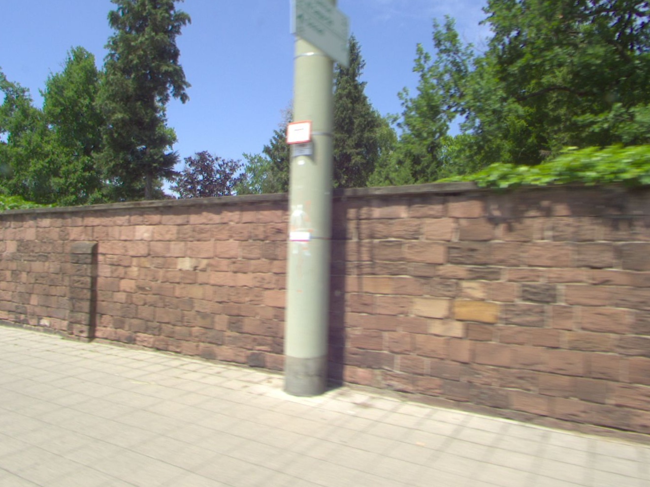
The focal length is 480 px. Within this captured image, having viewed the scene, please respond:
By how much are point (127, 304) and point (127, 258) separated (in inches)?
24.7

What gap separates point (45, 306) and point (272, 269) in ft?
15.3

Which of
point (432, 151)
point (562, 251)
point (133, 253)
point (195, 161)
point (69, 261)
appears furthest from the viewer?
point (195, 161)

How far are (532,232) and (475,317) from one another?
0.84m

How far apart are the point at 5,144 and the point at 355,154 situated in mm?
25705

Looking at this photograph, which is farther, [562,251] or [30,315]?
[30,315]

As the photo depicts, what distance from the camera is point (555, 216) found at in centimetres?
403

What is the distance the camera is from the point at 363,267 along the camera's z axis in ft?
15.9

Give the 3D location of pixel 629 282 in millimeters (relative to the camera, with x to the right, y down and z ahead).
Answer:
(2292, 281, 3759)

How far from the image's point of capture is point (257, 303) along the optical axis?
18.1 feet

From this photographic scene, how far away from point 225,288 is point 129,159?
11.1 metres

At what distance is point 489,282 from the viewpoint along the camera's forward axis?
4278 mm

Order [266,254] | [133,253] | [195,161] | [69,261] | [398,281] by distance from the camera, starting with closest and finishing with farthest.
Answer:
[398,281], [266,254], [133,253], [69,261], [195,161]

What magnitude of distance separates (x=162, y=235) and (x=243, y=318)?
171 cm

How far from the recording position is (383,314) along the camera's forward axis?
15.6 feet

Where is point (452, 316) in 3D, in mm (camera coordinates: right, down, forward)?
(1138, 625, 4387)

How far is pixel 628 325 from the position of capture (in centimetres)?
373

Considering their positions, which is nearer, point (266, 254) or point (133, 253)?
point (266, 254)

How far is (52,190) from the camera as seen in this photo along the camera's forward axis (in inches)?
1448

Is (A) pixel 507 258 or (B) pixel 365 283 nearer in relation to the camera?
(A) pixel 507 258

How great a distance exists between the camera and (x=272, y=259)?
5443 millimetres

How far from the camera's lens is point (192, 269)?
19.9 ft

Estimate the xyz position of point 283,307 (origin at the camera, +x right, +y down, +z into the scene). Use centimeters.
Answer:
(-46, 68, 533)
